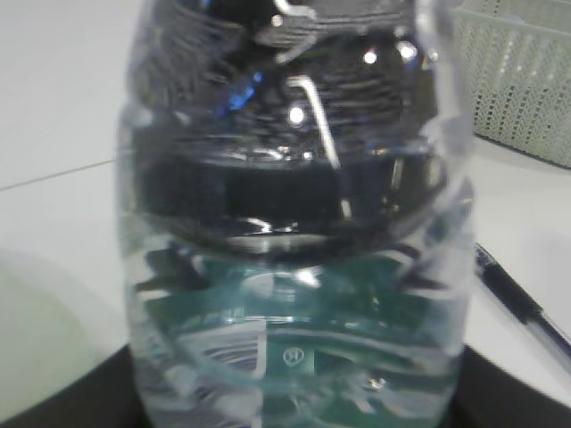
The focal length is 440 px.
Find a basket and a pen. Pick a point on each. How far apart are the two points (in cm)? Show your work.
Basket: at (514, 42), depth ~ 31.3 cm
Pen: at (520, 303), depth ~ 20.6 cm
Gap across the image ~ 16.8 cm
Depth gap = 31.3 - 20.6 = 10.7 cm
Total distance = sqrt(gap across the image**2 + depth gap**2) = sqrt(16.8**2 + 10.7**2) = 19.9 cm
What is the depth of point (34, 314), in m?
0.19
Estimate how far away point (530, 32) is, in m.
0.30
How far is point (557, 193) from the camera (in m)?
0.30
